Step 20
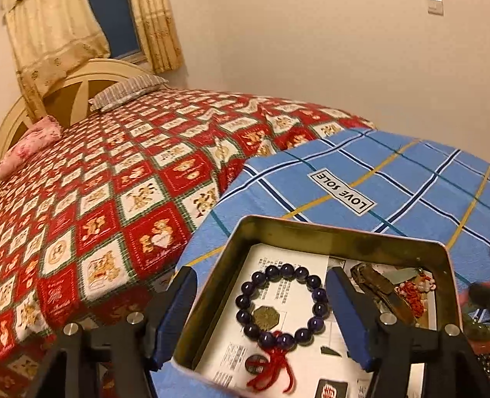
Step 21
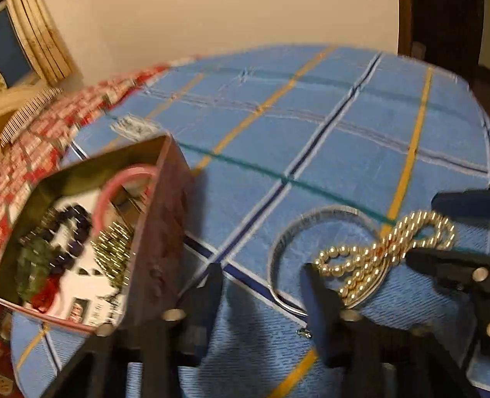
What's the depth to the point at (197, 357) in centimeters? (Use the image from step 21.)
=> 6.3
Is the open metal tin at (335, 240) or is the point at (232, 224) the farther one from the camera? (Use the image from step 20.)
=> point at (232, 224)
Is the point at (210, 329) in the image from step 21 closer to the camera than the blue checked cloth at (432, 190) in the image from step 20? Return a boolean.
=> True
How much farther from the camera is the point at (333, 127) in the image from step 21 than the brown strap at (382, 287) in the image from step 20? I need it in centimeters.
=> 2.9
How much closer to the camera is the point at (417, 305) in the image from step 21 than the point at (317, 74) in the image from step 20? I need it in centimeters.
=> 130.5
